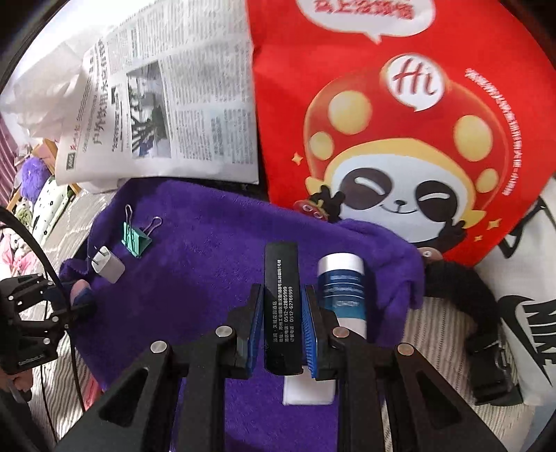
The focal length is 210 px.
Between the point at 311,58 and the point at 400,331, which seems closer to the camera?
the point at 311,58

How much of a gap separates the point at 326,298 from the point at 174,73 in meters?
0.213

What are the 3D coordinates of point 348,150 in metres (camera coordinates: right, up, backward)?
(0.043, 0.056, -0.127)

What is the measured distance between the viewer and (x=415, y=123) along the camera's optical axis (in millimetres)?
92

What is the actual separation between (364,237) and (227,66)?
0.163 m

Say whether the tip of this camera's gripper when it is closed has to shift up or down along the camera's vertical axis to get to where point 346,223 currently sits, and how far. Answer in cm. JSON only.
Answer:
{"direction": "up", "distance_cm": 4.7}

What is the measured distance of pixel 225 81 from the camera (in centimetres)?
12.0

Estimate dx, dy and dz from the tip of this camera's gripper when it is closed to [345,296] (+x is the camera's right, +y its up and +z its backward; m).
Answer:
(0.040, -0.003, -0.002)

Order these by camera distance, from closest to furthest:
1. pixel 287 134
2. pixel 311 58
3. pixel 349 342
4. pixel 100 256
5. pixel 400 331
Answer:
pixel 349 342 < pixel 311 58 < pixel 400 331 < pixel 287 134 < pixel 100 256

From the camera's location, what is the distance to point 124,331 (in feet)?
0.481

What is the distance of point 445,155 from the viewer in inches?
3.73

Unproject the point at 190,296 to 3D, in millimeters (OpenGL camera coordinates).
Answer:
(-81, -53, -169)

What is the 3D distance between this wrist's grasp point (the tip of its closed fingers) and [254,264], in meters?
0.062

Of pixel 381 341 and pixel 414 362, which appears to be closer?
pixel 414 362

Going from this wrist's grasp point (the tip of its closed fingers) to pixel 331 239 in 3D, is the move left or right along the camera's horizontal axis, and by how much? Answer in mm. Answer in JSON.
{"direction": "right", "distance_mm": 37}

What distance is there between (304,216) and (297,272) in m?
0.066

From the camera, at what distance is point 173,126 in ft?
0.527

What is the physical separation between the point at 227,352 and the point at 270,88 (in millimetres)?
148

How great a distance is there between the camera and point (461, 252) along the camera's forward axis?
143mm

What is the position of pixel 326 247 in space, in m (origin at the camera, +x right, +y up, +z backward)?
(0.035, -0.009, -0.168)

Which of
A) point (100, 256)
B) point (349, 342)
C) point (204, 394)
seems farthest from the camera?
point (100, 256)

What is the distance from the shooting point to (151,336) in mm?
147

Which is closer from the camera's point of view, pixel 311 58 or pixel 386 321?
pixel 311 58

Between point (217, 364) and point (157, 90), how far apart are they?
0.213 m

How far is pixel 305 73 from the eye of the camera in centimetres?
9.9

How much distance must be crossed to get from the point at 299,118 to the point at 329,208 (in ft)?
0.250

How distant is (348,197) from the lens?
153 mm
